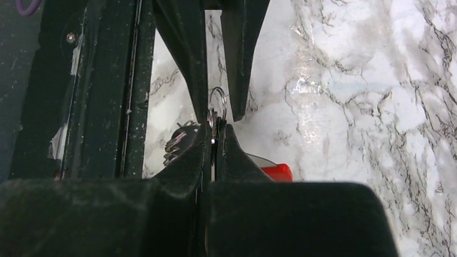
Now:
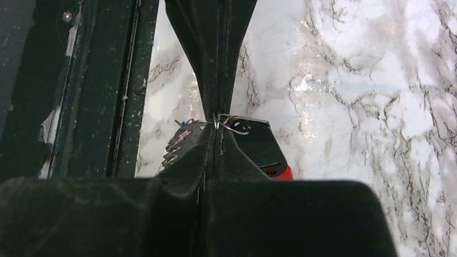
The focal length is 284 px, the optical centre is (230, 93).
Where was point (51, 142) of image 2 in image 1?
[60, 158]
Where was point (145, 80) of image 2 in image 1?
[147, 93]
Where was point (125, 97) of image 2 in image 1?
[129, 111]
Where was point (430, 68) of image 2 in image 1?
[419, 64]
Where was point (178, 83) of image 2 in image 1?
[179, 94]
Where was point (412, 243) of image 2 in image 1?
[414, 235]
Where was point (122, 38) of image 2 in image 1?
[123, 55]
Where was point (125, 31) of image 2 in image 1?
[126, 48]
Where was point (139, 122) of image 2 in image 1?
[144, 133]
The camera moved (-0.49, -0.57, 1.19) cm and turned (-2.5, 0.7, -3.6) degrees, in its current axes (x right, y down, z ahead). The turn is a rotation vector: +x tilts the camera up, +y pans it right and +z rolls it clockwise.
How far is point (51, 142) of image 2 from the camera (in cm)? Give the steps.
Match in image 1: (60, 158)
Lens distortion: small
Corrected for the turn = (60, 158) rotated by (2.5, -0.7, 3.6) degrees = (53, 135)
Parallax in y = 135 - 142 = -7 px, too small to triangulate
Depth by eye: about 28.9 cm
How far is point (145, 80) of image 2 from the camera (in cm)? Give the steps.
Match in image 1: (147, 93)
Lens distortion: small
Corrected for the turn = (147, 93) rotated by (2.5, -0.7, 3.6) degrees = (144, 75)
Parallax in y = 75 - 80 = -5 px, too small to triangulate
Depth by eye: about 30.3 cm
